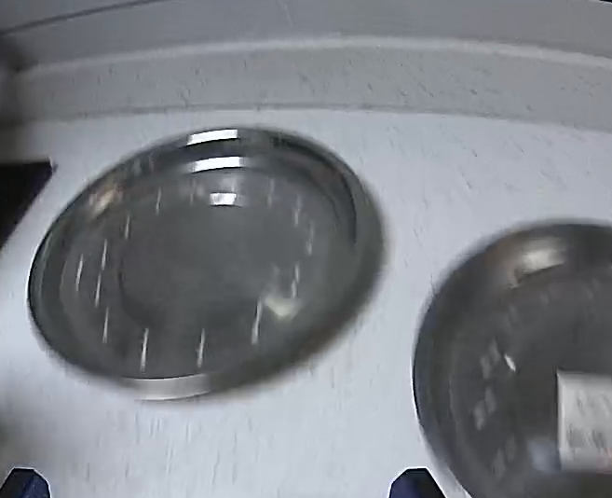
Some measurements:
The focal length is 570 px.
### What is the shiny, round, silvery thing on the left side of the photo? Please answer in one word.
Plate

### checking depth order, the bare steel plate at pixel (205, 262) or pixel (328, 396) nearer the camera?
pixel (328, 396)

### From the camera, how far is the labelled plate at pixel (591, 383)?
~226 mm

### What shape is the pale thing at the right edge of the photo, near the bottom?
Roughly rectangular

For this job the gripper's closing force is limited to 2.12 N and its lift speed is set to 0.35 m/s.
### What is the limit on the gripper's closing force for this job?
The gripper's closing force is limited to 2.12 N.

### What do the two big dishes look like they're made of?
They seem to be made of shiny metal, probably stainless steel.

